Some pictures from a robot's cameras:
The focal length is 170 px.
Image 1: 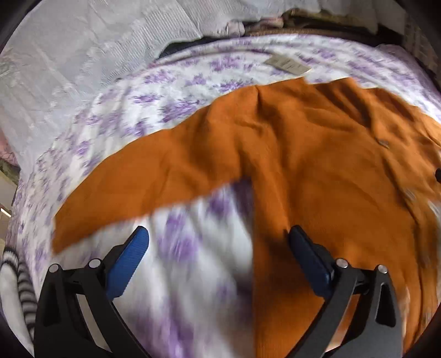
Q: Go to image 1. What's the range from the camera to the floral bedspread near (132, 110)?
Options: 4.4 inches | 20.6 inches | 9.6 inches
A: 9.6 inches
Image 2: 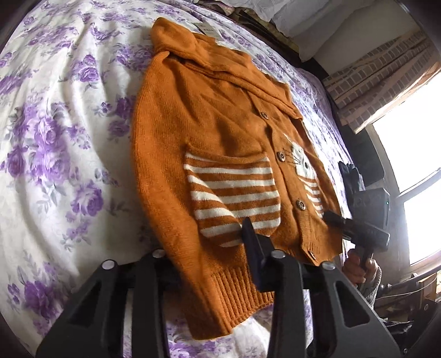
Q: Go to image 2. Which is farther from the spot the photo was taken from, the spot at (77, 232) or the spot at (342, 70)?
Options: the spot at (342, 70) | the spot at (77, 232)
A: the spot at (342, 70)
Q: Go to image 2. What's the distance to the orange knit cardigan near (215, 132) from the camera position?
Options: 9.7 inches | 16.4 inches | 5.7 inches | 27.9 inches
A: 5.7 inches
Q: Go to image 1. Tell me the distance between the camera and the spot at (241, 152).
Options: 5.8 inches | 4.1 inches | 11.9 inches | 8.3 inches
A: 5.8 inches
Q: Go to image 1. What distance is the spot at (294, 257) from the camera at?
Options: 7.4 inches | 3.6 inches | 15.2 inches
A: 3.6 inches
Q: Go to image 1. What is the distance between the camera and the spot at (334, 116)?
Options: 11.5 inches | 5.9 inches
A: 5.9 inches
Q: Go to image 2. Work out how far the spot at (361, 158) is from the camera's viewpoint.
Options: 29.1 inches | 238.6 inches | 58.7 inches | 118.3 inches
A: 29.1 inches
